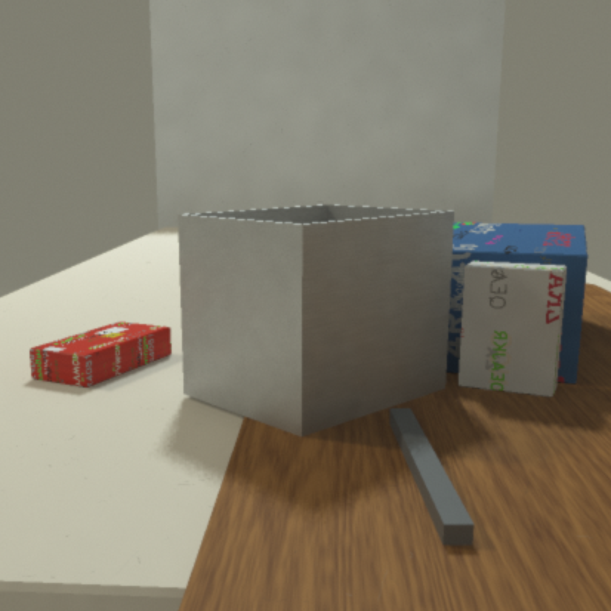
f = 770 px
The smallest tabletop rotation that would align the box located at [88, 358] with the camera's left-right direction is 66°.
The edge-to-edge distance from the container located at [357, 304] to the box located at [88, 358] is 5.6 cm.
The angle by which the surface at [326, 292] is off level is 90°.
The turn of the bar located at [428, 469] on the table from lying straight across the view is 88°.
